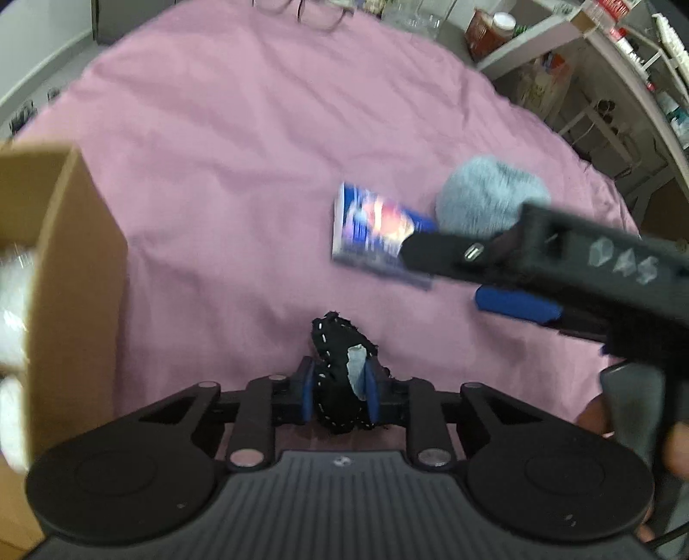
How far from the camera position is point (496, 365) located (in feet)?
0.65

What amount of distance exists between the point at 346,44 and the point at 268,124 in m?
0.19

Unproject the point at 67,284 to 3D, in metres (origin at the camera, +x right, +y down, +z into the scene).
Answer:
(-0.087, -0.001, 0.074)

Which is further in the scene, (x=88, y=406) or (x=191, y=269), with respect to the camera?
(x=191, y=269)

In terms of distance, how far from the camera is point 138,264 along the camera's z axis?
152 mm

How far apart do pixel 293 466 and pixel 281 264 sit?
132 mm

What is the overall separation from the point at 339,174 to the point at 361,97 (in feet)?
0.35

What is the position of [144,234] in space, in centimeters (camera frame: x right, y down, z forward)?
(-11.3, -3.0, 15.7)

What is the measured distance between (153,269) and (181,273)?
0.02 m

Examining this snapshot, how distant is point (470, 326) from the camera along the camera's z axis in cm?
20.3

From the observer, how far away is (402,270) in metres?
0.19

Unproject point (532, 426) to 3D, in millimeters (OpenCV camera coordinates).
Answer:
(48, 35, 64)

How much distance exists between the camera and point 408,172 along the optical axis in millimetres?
241

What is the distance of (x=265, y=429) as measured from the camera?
0.234ft

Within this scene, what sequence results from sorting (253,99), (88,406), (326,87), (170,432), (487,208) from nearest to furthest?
(170,432) → (88,406) → (487,208) → (253,99) → (326,87)

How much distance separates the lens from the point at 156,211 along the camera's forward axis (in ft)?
0.54

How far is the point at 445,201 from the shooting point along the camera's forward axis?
0.721 feet

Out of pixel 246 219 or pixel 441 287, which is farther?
pixel 441 287

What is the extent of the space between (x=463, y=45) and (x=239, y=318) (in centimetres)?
77.7

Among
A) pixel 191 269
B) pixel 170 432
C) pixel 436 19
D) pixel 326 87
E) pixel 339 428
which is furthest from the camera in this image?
pixel 436 19

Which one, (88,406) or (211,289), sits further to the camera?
(211,289)

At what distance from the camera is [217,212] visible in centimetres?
17.6

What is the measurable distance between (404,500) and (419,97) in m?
0.35
